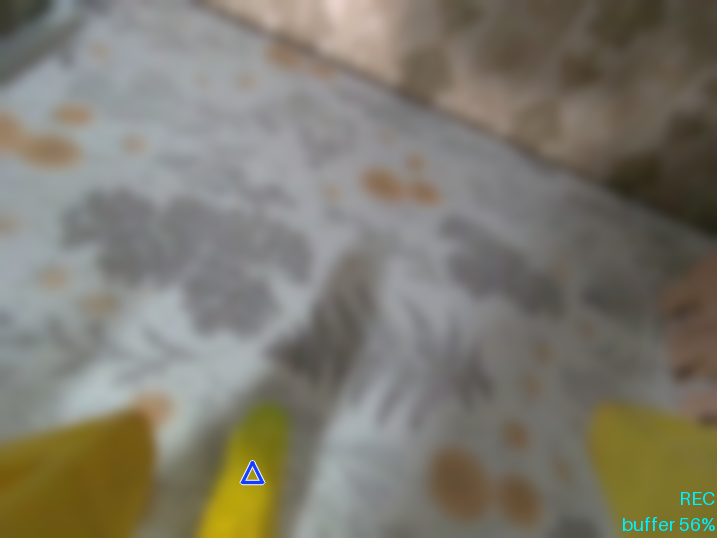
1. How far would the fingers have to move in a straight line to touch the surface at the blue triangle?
The fingertips are 0.095 m from the surface at the blue triangle.
